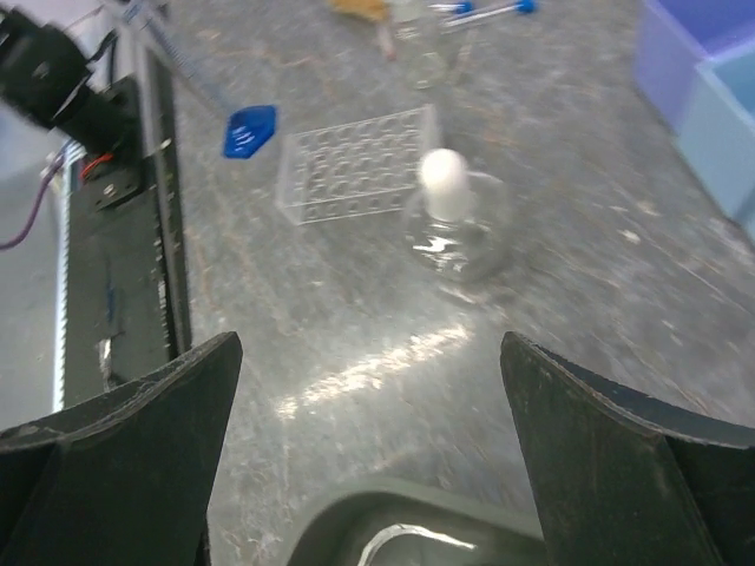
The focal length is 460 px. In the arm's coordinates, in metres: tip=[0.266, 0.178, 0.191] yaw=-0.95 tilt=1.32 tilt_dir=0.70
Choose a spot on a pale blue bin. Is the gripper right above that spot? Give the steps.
Pale blue bin: pixel (716, 132)
Going straight down, the gripper lands at: (450, 425)
Gap right in the picture ≈ 0.180 m
Gap up in the picture ≈ 0.152 m
Picture right, in the arm's axes = (cos(yaw), sin(yaw)) = (cos(-0.95), sin(-0.95)) = (0.582, -0.813)
Picture up, in the arm's axes = (-sin(yaw), cos(yaw)) = (0.813, 0.582)
Move = gap right × picture right + gap up × picture up = 0.180 × (0.582, -0.813) + 0.152 × (0.813, 0.582) = (0.228, -0.058) m
Goal = tip + move = (0.266, 0.178) + (0.228, -0.058) = (0.494, 0.120) m
Length of the move = √(0.228² + (-0.058)²) = 0.235 m
Lined up (within 0.02 m)? 0.235 ≥ 0.02, so no
